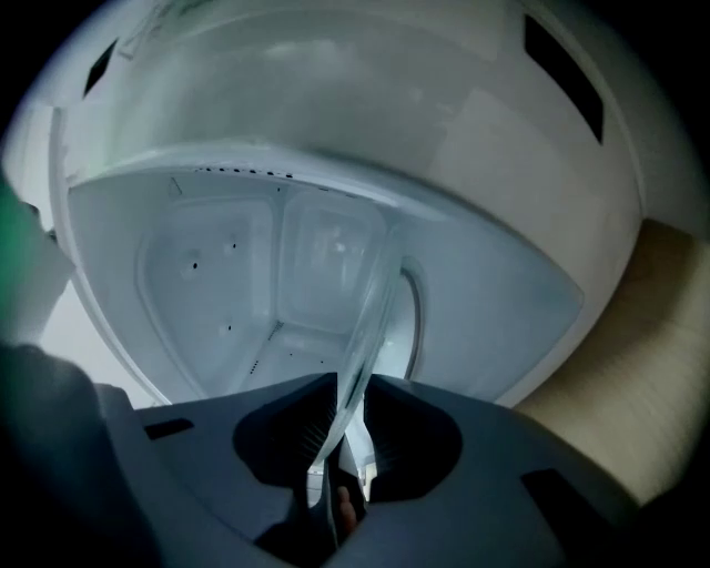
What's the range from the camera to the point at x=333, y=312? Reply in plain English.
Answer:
The point at x=333, y=312 sits about 333 millimeters away.
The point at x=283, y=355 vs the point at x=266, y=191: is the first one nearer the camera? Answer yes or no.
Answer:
No.
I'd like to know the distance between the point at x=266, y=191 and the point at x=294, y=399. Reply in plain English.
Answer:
About 241 millimeters, straight-line.
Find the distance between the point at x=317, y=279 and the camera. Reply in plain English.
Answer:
About 302 millimeters.
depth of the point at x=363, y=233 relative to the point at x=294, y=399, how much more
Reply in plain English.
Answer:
by 201 millimeters
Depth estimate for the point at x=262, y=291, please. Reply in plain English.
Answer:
Roughly 266 millimeters.
